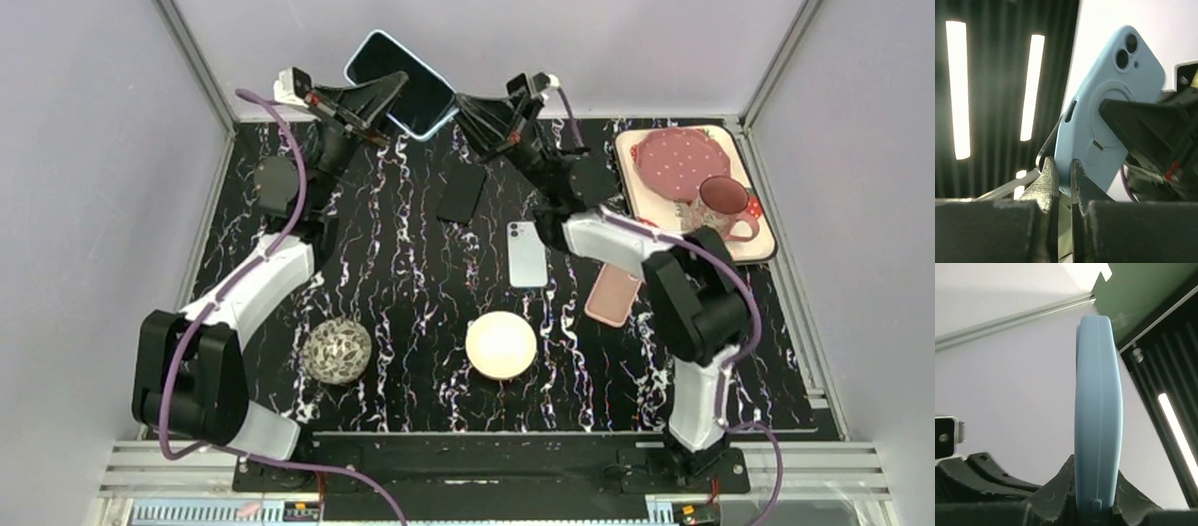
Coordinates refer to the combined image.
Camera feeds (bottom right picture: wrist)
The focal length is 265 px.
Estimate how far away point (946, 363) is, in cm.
77.2
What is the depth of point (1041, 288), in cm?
77.1
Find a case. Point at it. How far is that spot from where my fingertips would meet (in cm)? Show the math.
Where the fingertips would meet: pixel (1094, 462), depth ≈ 14.9 cm
Case: pixel (1097, 418), depth ≈ 7.6 cm
Ahead = object depth − fingertip depth = 7.6 − 14.9 = -7.3 cm
Right of the fingertips ≈ 0.2 cm
Down from the fingertips ≈ -2.2 cm
Distance = √(ahead² + right² + down²) = √((-7.3)² + 0.2² + (-2.2)²) = 7.6 cm
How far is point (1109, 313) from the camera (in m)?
2.055
